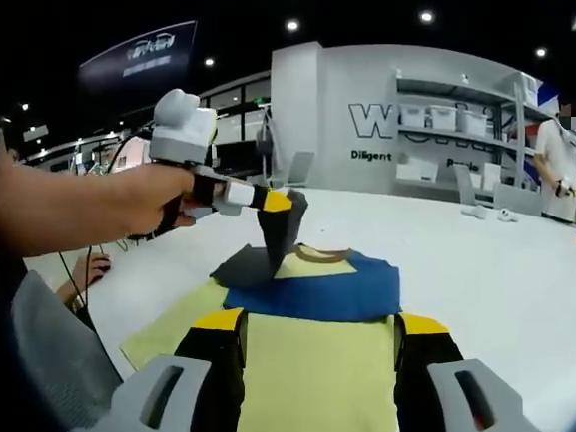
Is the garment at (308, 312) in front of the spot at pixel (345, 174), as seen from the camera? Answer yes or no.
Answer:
Yes
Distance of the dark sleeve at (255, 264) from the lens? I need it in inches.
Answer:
I'd estimate 17.1 inches.
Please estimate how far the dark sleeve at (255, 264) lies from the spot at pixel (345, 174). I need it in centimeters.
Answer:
They're about 251.9 centimeters apart.
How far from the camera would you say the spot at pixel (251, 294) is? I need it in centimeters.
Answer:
Close to 34.0 centimeters.
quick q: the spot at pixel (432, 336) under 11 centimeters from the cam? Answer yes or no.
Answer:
Yes
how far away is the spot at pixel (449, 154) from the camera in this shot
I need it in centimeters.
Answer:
197.8 centimeters.
